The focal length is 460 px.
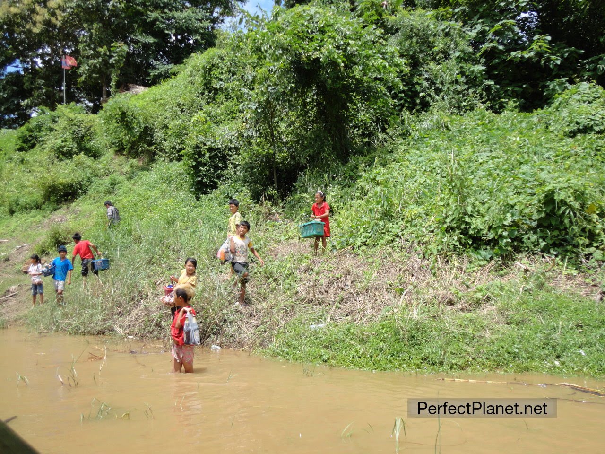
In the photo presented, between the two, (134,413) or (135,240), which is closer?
(134,413)

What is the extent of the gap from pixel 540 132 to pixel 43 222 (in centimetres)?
1575

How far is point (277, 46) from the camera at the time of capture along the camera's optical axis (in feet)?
34.8

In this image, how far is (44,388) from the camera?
4.93 meters

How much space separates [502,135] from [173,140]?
1138 cm

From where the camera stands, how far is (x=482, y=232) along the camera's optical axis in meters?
7.50

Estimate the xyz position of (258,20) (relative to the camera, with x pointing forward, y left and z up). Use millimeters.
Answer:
(10906, 1058, 4940)

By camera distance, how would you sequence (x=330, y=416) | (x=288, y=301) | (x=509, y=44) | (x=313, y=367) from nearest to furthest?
(x=330, y=416) < (x=313, y=367) < (x=288, y=301) < (x=509, y=44)

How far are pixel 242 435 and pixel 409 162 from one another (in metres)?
7.79

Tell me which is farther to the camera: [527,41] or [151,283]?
[527,41]

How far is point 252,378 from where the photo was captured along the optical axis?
17.4 ft

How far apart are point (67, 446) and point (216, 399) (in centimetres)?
146

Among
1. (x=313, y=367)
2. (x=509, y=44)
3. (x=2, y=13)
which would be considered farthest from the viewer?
(x=2, y=13)

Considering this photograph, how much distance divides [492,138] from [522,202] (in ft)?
8.78

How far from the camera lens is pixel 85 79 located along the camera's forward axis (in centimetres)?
2519

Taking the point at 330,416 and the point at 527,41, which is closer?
the point at 330,416

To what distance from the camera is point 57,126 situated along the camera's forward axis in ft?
65.0

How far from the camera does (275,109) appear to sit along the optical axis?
38.3 ft

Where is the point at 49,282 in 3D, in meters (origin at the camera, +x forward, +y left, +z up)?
(12.18, 6.77, -1.47)

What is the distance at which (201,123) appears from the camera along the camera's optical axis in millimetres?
14133

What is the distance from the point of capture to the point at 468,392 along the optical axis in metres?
4.51

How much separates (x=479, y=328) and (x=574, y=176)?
3546 millimetres

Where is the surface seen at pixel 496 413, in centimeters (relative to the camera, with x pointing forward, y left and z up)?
(396, -168, -162)
